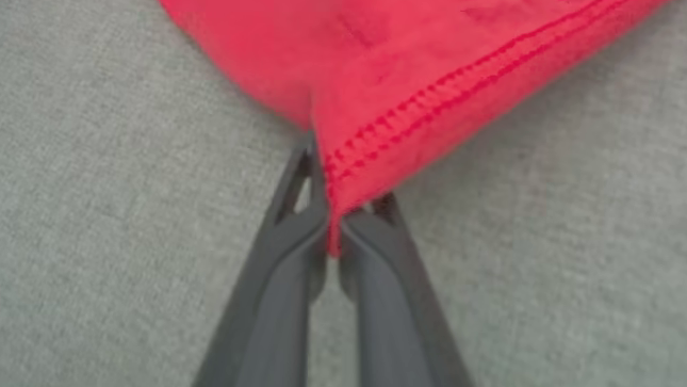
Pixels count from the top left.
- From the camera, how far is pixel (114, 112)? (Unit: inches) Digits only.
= 6.9
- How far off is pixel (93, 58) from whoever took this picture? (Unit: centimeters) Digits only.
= 18.7
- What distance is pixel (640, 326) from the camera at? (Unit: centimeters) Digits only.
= 11.6
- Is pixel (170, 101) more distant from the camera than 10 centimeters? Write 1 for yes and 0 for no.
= 1
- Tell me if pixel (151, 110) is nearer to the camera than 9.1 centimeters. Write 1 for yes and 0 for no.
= 0
